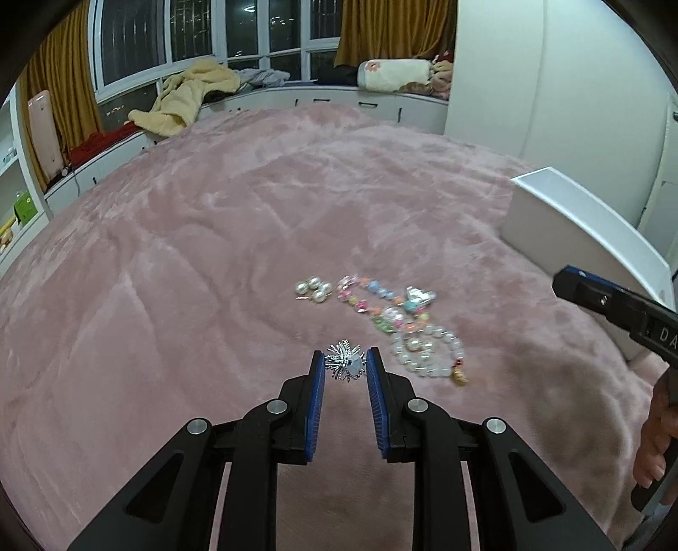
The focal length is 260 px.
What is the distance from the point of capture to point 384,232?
0.301m

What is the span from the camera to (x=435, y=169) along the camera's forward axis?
0.438m

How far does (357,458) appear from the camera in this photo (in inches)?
6.01

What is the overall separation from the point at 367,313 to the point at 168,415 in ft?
0.635

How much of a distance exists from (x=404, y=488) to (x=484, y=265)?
0.247 meters

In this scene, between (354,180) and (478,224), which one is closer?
(478,224)

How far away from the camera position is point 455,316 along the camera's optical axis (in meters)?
0.231

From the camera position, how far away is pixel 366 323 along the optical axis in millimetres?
224

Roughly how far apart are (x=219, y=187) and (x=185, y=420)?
0.319 metres

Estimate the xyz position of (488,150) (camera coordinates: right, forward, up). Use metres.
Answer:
(0.404, 0.556, 0.389)

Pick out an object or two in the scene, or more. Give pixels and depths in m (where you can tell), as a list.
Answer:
- spiky silver brooch (345, 366): 0.119 m
- pink blanket (211, 254): 0.261 m
- white bead bracelet (428, 354)
- yellow garment (186, 98): 1.103 m
- colourful bead bracelet (376, 303)

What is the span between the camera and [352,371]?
11.8 centimetres

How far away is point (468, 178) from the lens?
1.387ft

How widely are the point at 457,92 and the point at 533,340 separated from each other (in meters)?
1.161

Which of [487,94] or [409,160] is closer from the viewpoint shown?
[409,160]

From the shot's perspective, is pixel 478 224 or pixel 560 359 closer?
pixel 560 359

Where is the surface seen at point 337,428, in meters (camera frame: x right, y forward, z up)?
(-0.003, 0.167, -0.096)

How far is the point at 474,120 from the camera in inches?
34.22
